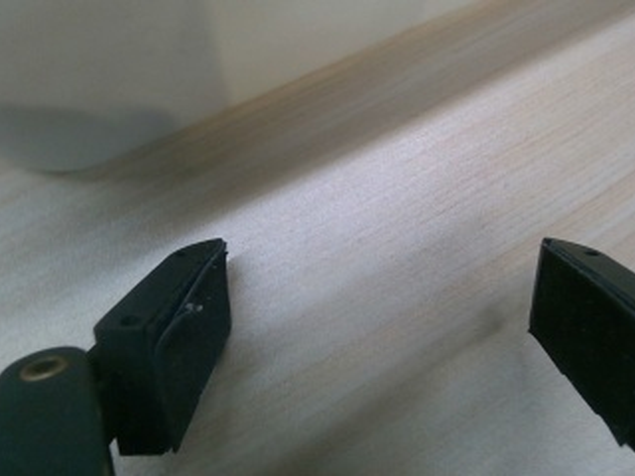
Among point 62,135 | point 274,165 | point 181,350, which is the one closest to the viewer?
point 181,350

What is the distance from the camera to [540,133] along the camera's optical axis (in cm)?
12.5

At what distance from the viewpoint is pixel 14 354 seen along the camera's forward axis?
0.100m

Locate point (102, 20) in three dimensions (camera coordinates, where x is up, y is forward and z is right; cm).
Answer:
(3.6, 7.3, -3.6)

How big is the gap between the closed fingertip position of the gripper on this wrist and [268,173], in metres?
0.038

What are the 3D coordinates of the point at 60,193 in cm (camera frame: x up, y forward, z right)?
(1.1, 11.1, -6.4)

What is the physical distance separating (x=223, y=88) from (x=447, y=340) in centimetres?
8.5

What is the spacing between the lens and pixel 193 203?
112 millimetres

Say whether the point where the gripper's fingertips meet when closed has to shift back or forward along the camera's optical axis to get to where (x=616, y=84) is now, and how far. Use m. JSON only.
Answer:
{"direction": "forward", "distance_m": 0.019}

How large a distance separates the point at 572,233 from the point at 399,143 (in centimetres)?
5.5

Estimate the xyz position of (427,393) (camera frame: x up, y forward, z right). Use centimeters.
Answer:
(-3.8, 10.4, 2.7)

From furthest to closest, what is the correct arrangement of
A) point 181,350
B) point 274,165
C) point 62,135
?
1. point 274,165
2. point 62,135
3. point 181,350

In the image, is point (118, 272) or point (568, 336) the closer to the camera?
point (568, 336)

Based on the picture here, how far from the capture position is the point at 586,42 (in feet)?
0.445

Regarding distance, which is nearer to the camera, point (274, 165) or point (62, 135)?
point (62, 135)

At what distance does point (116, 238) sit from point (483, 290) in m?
0.094

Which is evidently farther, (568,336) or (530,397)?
(530,397)

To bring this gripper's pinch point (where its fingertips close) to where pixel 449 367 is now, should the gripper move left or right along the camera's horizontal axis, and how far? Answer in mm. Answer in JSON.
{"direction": "right", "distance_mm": 17}

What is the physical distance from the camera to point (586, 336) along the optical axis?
0.075 meters

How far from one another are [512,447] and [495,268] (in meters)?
0.044

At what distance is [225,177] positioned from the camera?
115 millimetres

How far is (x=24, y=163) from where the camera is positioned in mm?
107

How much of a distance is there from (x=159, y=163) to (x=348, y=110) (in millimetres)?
53

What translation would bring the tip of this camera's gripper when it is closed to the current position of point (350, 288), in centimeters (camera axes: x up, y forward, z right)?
(-0.5, -0.4, -0.7)

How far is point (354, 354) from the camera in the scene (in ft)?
0.345

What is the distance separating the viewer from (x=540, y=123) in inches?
4.97
